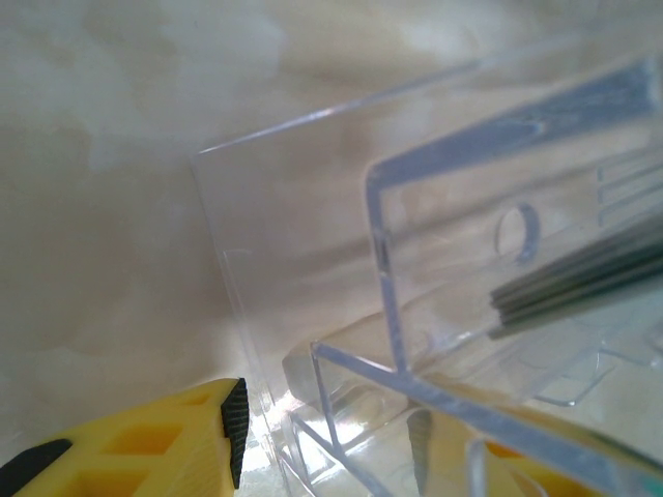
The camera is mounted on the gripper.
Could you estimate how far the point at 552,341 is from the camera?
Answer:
The point at 552,341 sits about 16.8 cm away.
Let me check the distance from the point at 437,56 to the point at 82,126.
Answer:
Approximately 9.6 cm.
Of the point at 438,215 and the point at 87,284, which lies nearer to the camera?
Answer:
The point at 87,284, it seems.
